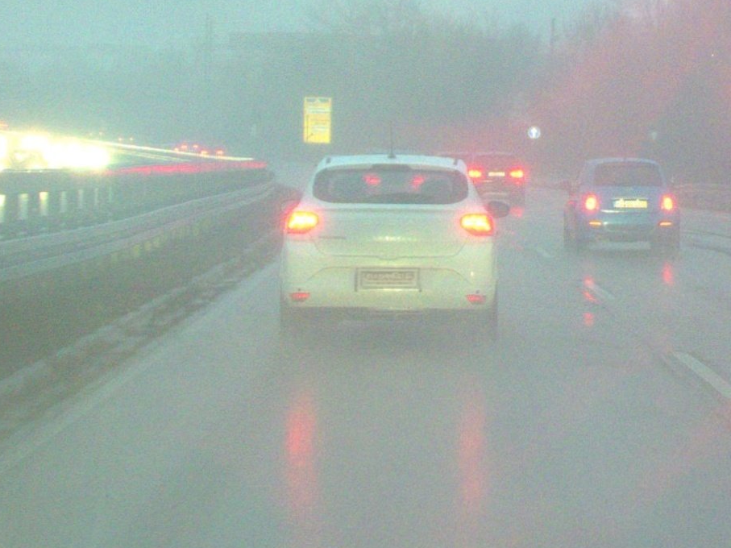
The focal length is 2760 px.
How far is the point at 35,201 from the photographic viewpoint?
934 inches

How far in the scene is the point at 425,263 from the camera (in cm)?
2050

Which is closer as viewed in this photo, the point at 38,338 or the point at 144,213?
the point at 38,338

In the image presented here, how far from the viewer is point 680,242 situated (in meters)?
41.6

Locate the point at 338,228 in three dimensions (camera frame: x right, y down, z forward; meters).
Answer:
(-0.20, -0.34, 20.60)

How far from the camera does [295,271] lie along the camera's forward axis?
20629 millimetres

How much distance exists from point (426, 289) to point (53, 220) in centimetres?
544

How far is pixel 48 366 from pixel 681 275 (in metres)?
23.9

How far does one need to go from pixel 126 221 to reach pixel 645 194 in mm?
13182

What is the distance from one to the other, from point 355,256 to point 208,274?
1098 mm

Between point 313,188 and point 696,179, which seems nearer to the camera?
point 313,188

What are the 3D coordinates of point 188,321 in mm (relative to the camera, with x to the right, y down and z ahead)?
(-1304, 349, 20549)

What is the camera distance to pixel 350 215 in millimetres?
20545

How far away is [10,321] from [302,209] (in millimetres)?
3031

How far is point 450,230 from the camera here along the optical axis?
809 inches

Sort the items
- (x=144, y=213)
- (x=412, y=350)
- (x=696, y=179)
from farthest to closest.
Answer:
(x=696, y=179) > (x=144, y=213) > (x=412, y=350)

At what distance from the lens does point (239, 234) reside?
67.2ft

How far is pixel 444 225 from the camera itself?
20545mm

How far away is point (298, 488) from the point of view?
20.6 meters

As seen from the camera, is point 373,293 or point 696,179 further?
point 696,179

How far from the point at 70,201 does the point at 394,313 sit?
21.3 ft

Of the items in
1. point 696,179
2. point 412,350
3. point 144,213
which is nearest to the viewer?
point 412,350

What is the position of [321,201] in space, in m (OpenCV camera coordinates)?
(-0.33, -0.54, 20.61)
